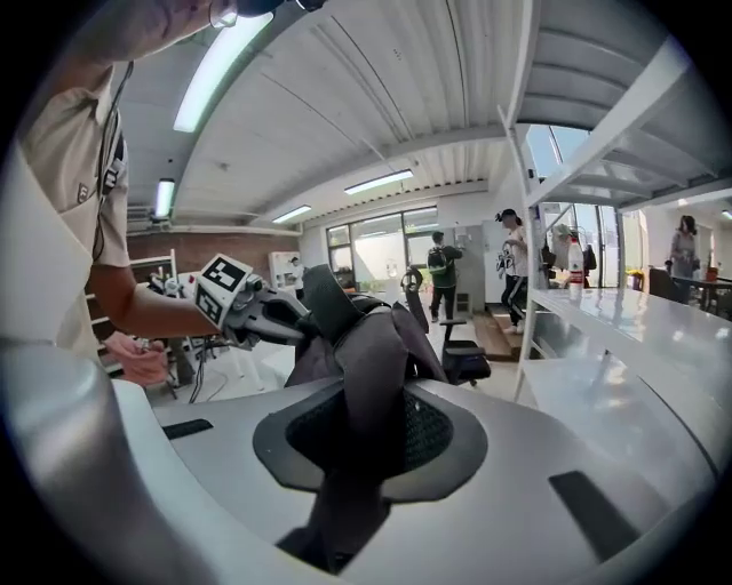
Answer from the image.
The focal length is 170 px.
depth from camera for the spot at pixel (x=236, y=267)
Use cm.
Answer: The spot at pixel (x=236, y=267) sits about 23.0 cm away.
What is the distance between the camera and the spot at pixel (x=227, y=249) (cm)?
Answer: Maybe 360.4 cm.
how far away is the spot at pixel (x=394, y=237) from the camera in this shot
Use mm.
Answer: I'd estimate 4628 mm.
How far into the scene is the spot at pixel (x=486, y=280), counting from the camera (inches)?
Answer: Looks like 124.9 in.
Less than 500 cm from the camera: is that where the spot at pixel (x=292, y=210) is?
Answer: Yes.
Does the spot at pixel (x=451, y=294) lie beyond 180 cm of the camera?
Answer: Yes.
